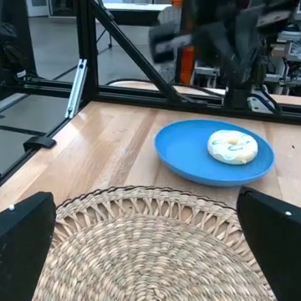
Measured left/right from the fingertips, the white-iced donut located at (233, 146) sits 17.1 cm right.
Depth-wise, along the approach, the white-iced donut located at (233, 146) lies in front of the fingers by 31.9 cm.
